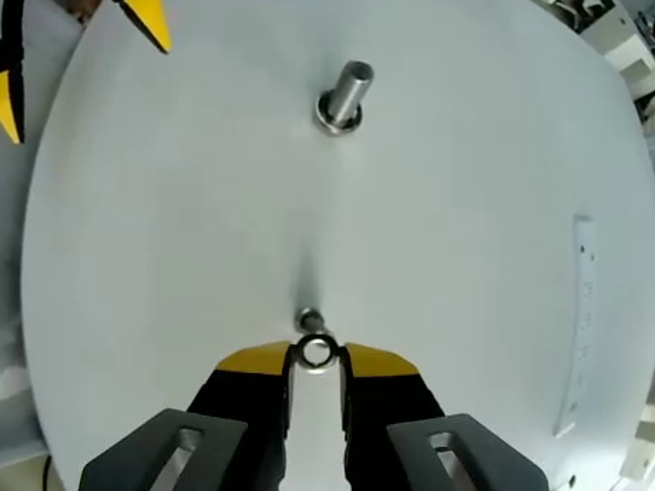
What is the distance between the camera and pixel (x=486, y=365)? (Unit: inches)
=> Approx. 9.2 inches
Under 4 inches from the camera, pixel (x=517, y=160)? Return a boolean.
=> False
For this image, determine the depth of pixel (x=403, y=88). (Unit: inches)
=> Approx. 9.3 inches
